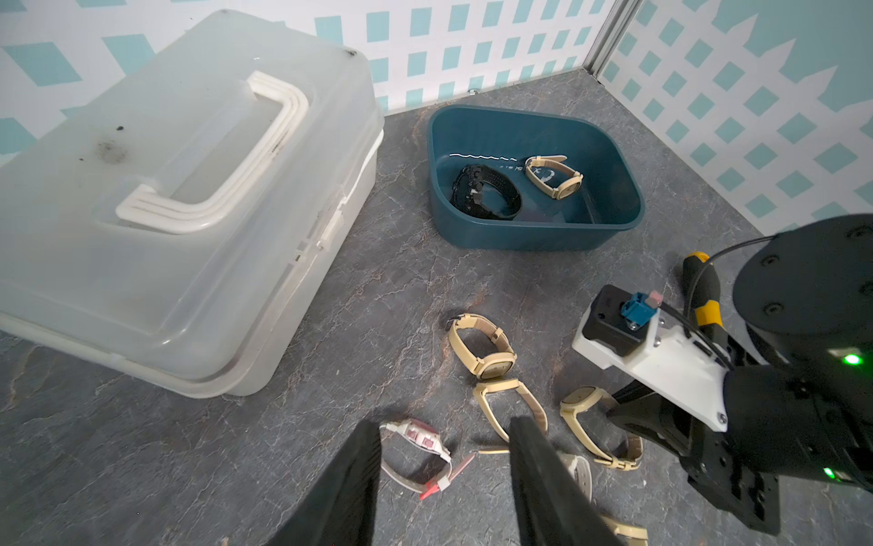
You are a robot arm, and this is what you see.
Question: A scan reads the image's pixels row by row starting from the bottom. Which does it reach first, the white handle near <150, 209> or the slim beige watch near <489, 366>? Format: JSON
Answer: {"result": "the slim beige watch"}

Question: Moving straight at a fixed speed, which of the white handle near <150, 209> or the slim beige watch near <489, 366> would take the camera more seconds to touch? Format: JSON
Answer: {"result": "the slim beige watch"}

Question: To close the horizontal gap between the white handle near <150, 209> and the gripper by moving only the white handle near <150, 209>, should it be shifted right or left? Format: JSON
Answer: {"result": "right"}

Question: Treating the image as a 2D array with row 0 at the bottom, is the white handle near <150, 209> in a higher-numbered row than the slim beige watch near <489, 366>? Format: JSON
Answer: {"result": "yes"}

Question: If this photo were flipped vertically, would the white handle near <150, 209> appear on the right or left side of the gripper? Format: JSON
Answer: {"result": "left"}

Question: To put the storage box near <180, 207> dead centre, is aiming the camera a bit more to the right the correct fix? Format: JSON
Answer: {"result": "no"}

